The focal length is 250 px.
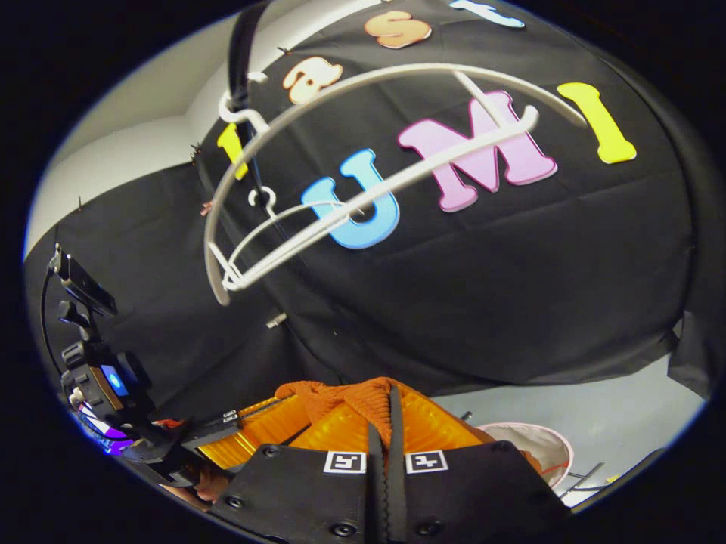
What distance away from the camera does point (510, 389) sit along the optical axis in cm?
99.1

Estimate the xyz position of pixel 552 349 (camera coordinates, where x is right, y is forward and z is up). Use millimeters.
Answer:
(738, 690, -345)

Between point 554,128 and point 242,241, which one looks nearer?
point 554,128

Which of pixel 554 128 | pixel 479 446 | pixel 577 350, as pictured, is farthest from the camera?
pixel 577 350

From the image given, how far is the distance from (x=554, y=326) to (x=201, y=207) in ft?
5.31

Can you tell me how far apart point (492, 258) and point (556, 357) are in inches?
24.00

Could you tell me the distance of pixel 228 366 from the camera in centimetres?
103.2

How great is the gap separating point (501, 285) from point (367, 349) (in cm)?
66.7

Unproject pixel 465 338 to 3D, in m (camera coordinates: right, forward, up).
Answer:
(0.386, 0.829, -0.289)

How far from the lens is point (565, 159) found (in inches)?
15.23

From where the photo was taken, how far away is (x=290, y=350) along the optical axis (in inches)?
43.97

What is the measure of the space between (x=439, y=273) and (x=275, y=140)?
31.15 inches

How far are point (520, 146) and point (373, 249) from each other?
57.8 centimetres

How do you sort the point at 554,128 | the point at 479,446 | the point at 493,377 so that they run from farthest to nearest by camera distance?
the point at 493,377 > the point at 554,128 > the point at 479,446

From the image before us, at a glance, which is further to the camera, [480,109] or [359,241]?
[359,241]

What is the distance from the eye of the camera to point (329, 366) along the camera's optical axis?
3.707 feet

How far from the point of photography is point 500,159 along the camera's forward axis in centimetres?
47.9

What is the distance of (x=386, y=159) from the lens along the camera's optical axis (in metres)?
0.62

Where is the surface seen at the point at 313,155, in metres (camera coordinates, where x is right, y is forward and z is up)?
(-0.170, 0.703, 0.436)

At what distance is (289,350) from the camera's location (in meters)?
1.11

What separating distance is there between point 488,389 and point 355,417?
137.4 cm

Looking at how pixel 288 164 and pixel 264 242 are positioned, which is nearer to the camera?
pixel 288 164

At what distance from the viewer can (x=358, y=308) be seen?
952 mm
